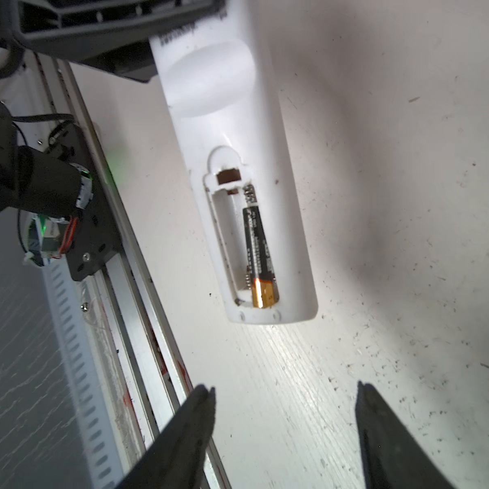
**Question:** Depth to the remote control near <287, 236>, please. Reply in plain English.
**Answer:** From where the picture was taken, the remote control near <287, 236> is about 11.9 cm away.

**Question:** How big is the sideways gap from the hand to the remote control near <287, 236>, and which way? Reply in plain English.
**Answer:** The arm's lateral step to align the jaws with the remote control near <287, 236> is 0.3 cm to the right.

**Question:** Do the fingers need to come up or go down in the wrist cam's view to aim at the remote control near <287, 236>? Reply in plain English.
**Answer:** In the camera picture, the jaws need to travel toward the remote control near <287, 236> by going up.

